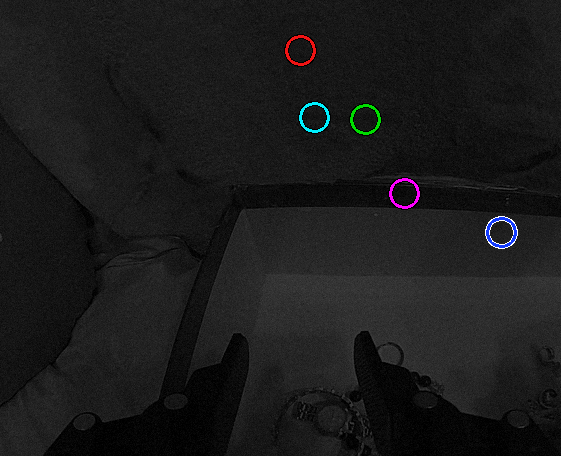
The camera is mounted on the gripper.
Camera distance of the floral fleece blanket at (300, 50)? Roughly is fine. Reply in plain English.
The camera is 165 mm from the floral fleece blanket at (300, 50).

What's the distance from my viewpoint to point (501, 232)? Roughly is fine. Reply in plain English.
Point (501, 232) sits about 184 mm away.

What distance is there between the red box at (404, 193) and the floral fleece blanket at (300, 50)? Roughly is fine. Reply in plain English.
Close to 105 mm.

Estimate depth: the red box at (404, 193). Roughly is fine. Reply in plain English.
The depth is 180 mm.

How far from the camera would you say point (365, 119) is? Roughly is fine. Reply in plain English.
Approximately 202 mm.

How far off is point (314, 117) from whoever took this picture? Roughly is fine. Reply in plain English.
203 mm, roughly.

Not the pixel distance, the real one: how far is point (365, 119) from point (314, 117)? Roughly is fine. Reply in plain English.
It's about 35 mm.

